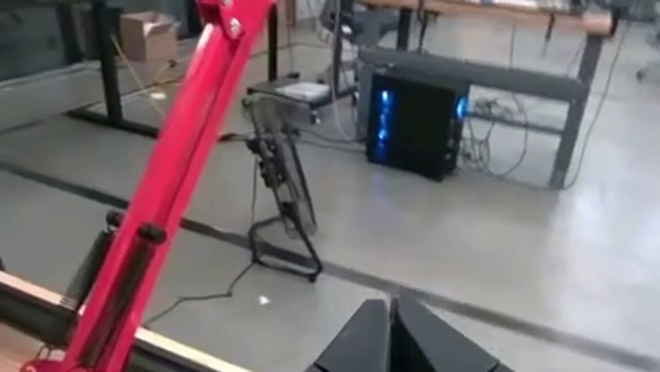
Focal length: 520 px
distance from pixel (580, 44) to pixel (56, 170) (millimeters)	2758
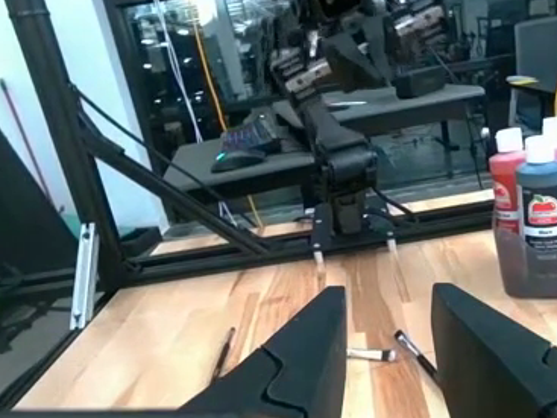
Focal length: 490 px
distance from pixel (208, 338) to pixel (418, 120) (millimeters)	746
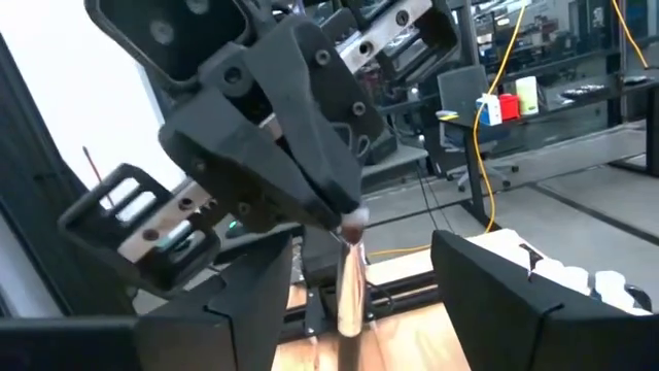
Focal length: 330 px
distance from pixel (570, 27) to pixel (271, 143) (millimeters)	4320
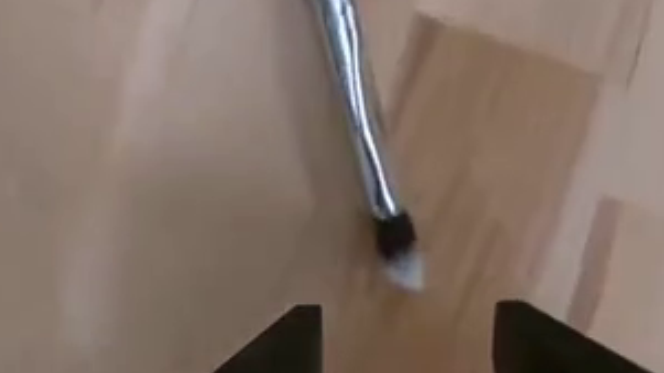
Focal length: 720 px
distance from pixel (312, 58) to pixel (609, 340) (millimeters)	76
